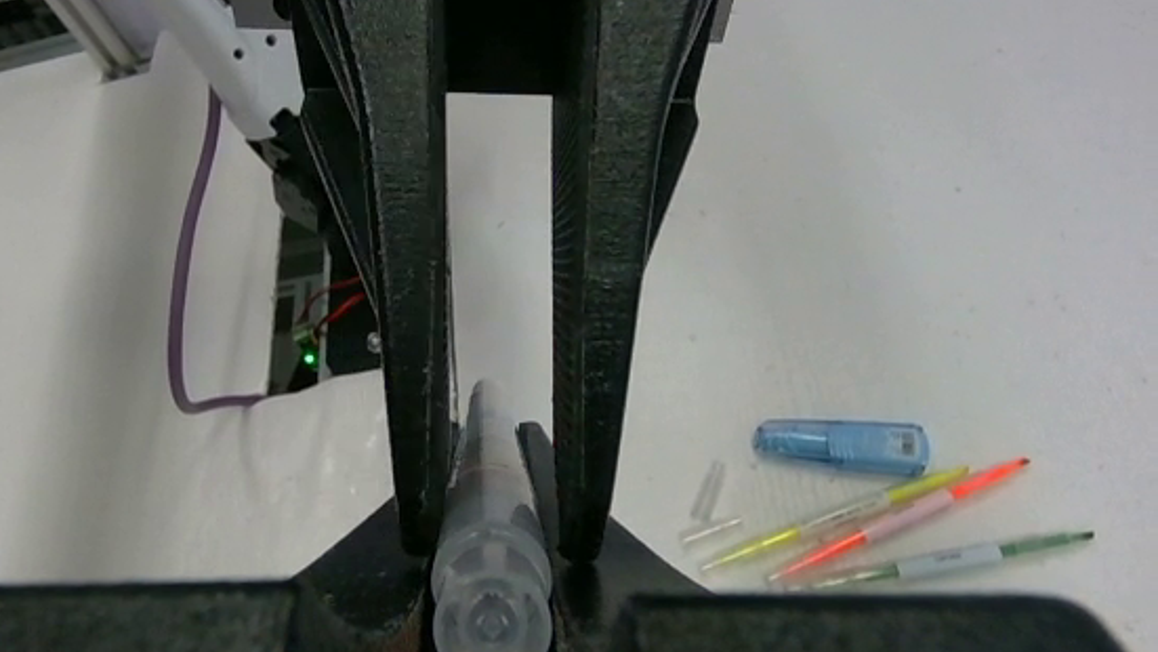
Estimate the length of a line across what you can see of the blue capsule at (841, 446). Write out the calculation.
Physical size ~ 8.7 cm
Opposite edges: (753, 439), (929, 453)
Apparent size = sqrt((929 - 753)**2 + (453 - 439)**2) = 177 px
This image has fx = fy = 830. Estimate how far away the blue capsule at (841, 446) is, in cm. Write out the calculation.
Depth = focal length * physical size / apparent size = 830 * 8.7 / 177 = 40.8 cm
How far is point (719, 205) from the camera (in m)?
0.539
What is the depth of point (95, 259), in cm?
63.6
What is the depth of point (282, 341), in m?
0.555
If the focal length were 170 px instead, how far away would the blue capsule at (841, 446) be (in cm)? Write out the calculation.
Depth = focal length * physical size / apparent size = 170 * 8.7 / 177 = 8.4 cm
